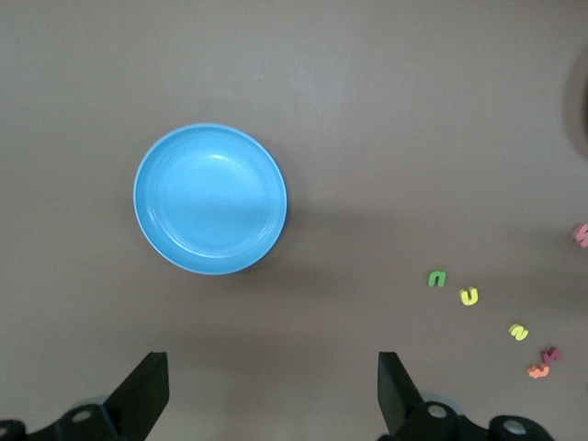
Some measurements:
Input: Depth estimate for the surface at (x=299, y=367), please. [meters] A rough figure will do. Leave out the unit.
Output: 0.55
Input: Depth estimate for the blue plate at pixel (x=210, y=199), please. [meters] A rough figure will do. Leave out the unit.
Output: 0.48
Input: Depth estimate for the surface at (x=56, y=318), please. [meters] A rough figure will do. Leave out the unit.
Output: 0.52
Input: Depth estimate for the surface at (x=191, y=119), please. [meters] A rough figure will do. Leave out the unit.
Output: 0.46
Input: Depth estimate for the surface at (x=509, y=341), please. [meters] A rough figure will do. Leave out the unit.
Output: 0.55
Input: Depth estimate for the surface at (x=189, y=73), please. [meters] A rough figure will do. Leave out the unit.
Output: 0.45
